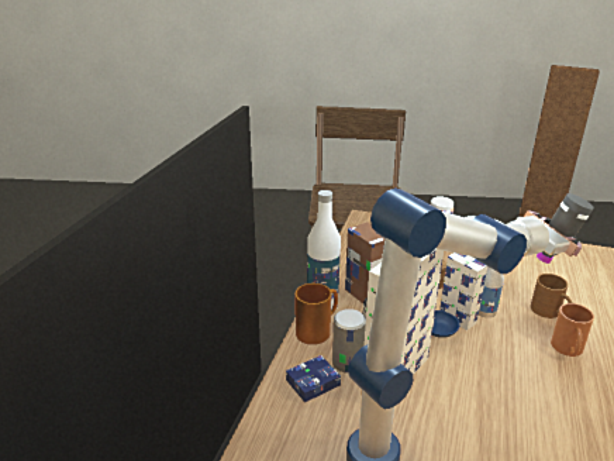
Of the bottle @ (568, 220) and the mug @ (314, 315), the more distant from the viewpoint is the mug.
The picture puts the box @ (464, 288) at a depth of 49 inches.
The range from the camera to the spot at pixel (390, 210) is 30 inches.
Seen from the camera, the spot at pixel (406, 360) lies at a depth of 43 inches.
